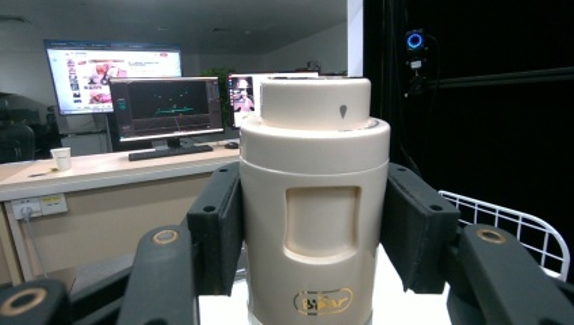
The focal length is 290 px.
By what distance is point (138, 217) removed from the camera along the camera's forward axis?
1361mm

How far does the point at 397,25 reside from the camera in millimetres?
1259

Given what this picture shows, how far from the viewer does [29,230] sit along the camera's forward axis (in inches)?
46.67

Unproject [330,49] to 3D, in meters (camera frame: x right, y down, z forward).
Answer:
(0.809, -2.003, 5.201)

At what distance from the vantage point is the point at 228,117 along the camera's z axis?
184.3 centimetres

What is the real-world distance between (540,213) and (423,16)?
2.907ft

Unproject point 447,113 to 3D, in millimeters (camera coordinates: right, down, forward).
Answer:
(688, -208, 1238)

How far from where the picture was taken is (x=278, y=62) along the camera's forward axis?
630.4cm

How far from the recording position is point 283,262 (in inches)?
2.93

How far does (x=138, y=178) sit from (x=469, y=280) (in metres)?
1.435

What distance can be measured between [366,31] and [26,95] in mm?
4949

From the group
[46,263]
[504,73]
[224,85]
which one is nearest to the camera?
[504,73]

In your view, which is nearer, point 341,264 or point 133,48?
point 341,264

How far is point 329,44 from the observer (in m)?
5.216

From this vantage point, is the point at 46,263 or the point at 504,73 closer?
the point at 504,73

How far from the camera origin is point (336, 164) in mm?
69

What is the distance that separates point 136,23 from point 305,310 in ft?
17.820
